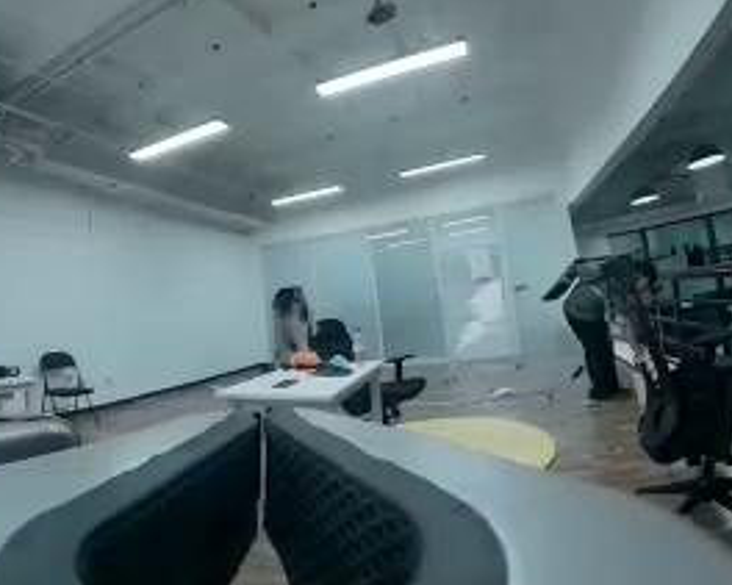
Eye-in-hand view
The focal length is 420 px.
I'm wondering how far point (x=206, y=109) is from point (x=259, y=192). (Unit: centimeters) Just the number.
236.7

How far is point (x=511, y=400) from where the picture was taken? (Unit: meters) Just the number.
4.253

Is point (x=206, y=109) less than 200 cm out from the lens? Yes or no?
No

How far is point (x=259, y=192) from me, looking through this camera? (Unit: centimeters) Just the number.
689.2

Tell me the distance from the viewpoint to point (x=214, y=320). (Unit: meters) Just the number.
6.499

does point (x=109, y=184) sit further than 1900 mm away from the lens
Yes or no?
Yes

